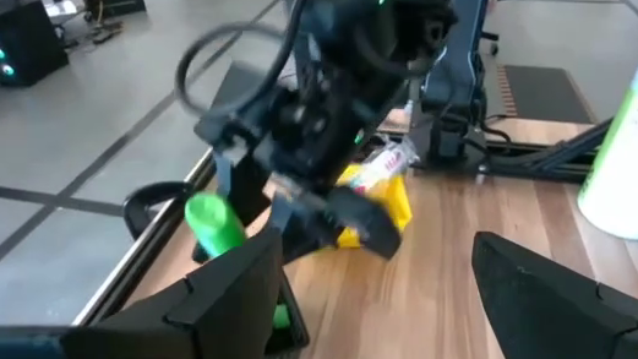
By how much should the gripper move forward to bring its tips level with the yellow tray at <393, 192>? In millimetres, please. Just the number.
Answer:
401
lateral delta fingertips to the yellow tray at <393, 192>
In millimetres, please.
Answer:
right: 56
